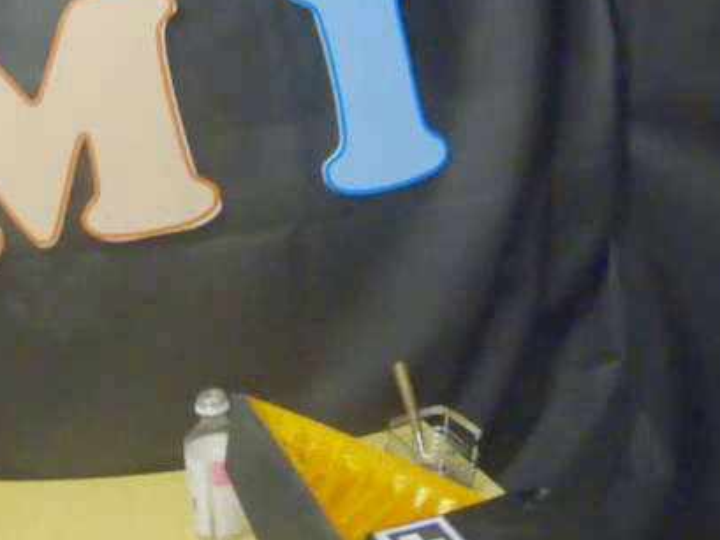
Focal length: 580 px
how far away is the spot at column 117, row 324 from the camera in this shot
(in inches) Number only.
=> 23.2
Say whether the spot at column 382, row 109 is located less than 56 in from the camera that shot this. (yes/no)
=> yes
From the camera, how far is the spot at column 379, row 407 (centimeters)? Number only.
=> 71.3
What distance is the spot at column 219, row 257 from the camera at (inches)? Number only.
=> 24.0
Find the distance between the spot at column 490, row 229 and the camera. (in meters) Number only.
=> 0.713
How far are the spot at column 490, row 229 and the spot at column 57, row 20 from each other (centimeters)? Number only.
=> 59.3
